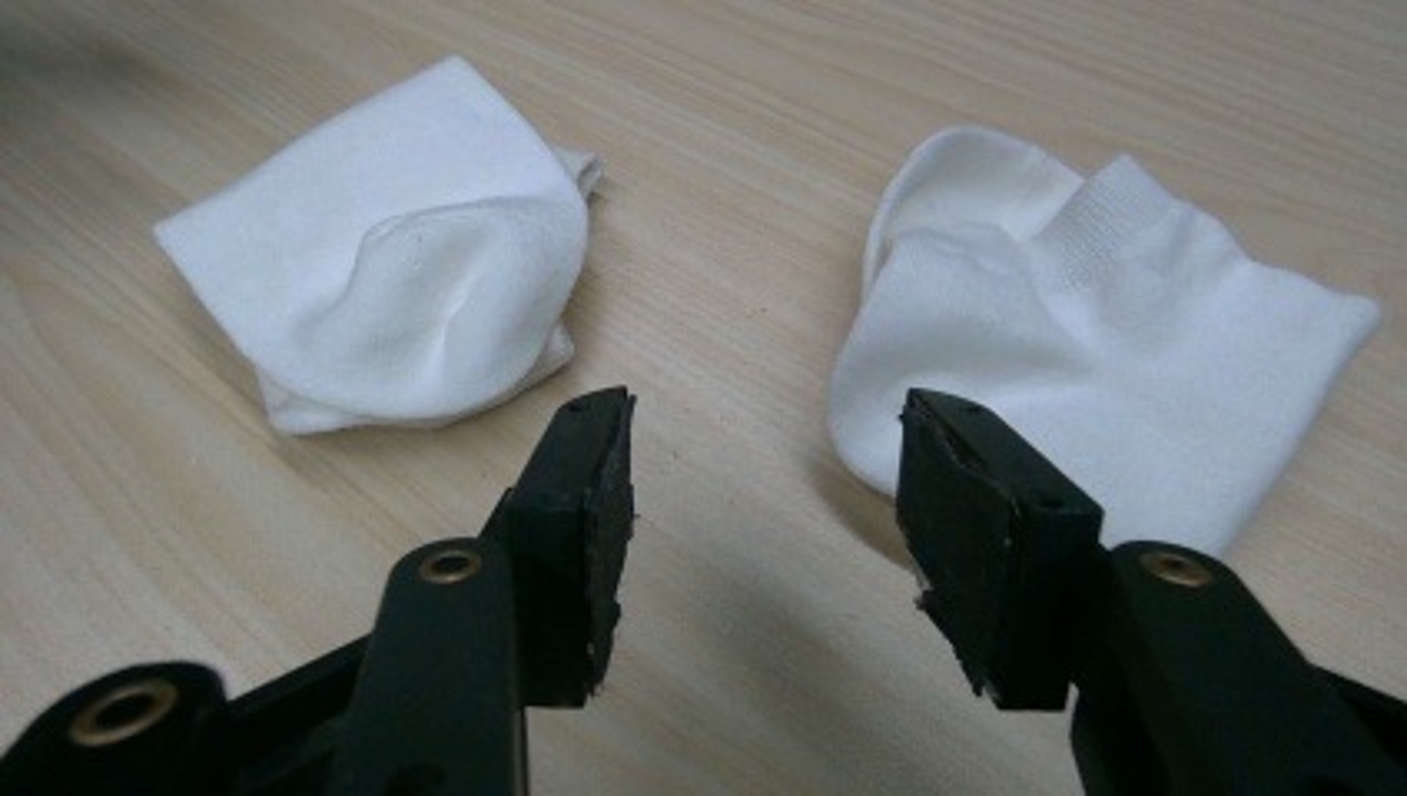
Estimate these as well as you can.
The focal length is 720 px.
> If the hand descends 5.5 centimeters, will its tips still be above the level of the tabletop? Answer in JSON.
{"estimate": false}
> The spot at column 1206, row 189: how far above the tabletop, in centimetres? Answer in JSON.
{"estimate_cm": 0.0}
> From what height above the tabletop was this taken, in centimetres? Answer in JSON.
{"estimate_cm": 13.5}
